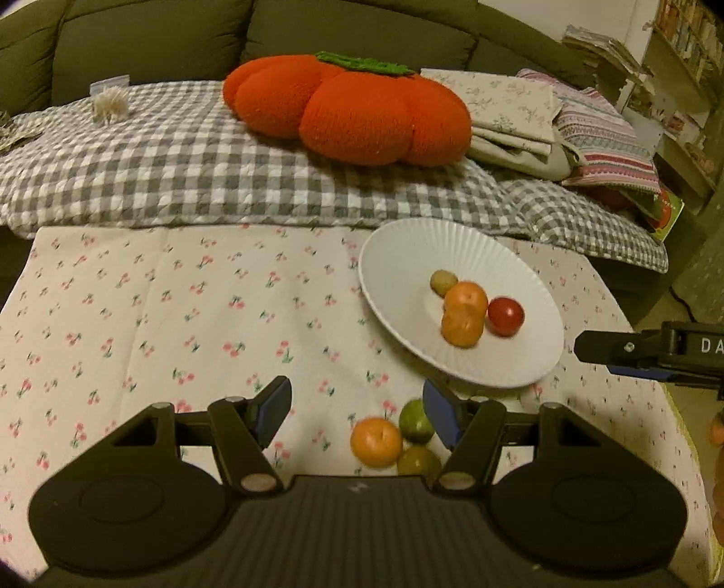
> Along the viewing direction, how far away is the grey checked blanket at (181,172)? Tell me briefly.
Roughly 31.6cm from the viewpoint.
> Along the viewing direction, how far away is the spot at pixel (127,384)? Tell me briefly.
Roughly 20.4cm from the viewpoint.
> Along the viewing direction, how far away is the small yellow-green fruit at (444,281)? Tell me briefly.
Roughly 32.1cm from the viewpoint.
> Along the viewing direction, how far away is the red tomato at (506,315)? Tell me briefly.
Roughly 28.5cm from the viewpoint.
